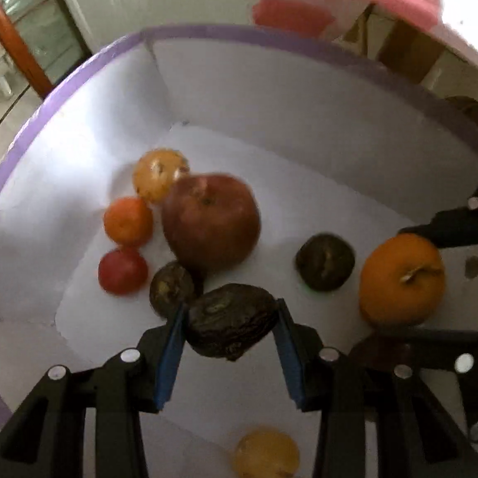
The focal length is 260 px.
- If the gripper drifted off the orange at pixel (403,275) and ended up over the dark wrinkled fruit at pixel (231,318), which way did it drift, left or right?
= left
- If a line-scan sensor read this frame column by column starting from the right edge, which would it capture first, the small red tomato at pixel (123,268) or the orange at pixel (403,275)?
= the orange
- Suppose the small red tomato at pixel (123,268) is dragged straight away from the dark wrinkled fruit at pixel (231,318). Which way does it move in the camera's view, left or right?
= left
- Moving straight at a fixed speed, which of the orange at pixel (403,275) or the small red tomato at pixel (123,268) would take the camera more seconds to touch?
= the small red tomato
